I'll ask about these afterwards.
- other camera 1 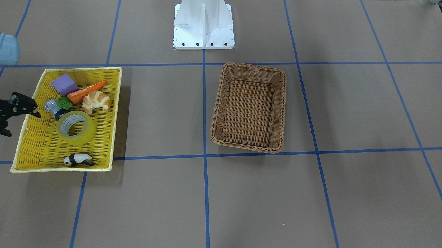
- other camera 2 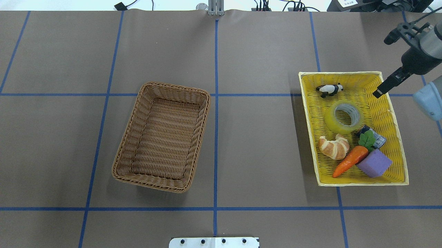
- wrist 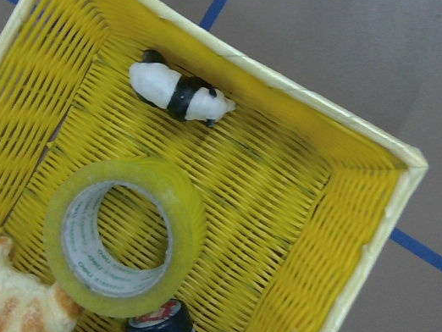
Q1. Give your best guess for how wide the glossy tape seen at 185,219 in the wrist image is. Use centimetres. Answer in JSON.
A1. {"answer_cm": 11.9}

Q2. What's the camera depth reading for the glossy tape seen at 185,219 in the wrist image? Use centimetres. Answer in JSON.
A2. {"answer_cm": 27.5}

